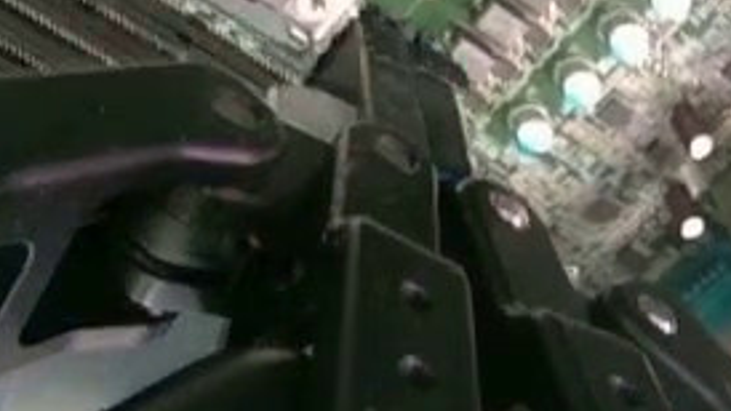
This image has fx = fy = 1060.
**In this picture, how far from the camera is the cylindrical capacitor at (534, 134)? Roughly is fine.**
230 millimetres

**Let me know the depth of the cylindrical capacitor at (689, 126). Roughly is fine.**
230 millimetres

